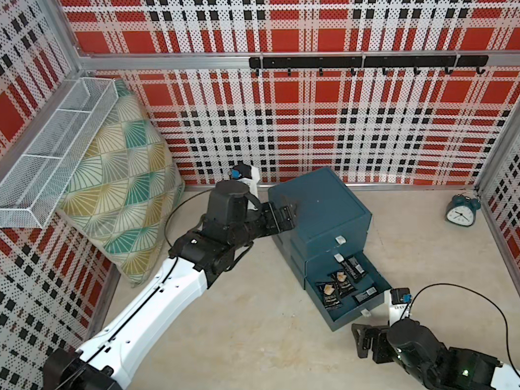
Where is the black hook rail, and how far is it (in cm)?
(417, 62), 90.3 cm
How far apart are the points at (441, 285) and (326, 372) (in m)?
0.347
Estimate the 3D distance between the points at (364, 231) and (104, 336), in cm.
64.2
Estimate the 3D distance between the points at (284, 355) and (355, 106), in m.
0.718
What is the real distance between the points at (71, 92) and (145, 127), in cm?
17.9
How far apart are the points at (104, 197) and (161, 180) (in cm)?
19.0
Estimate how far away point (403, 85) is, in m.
1.003
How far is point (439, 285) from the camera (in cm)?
71.0
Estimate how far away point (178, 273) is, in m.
0.520
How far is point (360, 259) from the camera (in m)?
1.003
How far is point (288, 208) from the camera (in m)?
0.685
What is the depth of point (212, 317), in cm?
93.6
